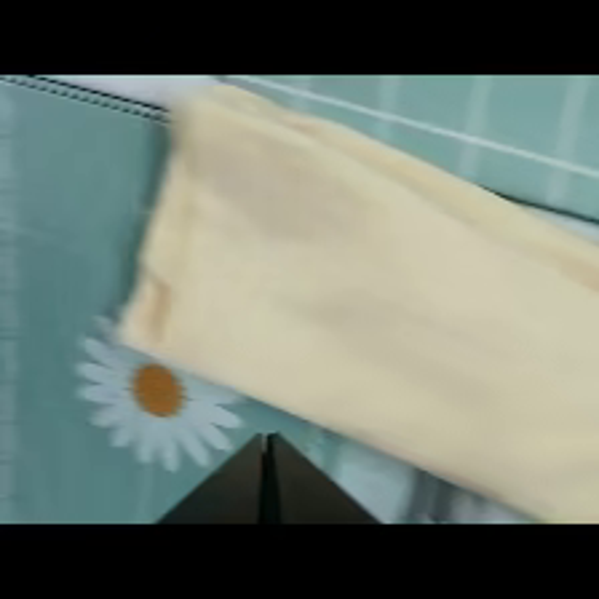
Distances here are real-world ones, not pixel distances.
The distance separating the spot at pixel 381,370 and the spot at pixel 290,121 is roughly 172 millimetres.
From where the picture was taken, the spot at pixel 215,177 is about 403 millimetres away.
From where the picture was taken, the spot at pixel 276,399 is about 431 millimetres away.
distance from the spot at pixel 132,183 to the spot at pixel 413,471 is roughly 288 millimetres
Of the pair the spot at pixel 100,461 and the spot at pixel 381,370, the one farther out is the spot at pixel 100,461.
From the lens, the spot at pixel 132,183 is about 433 millimetres away.
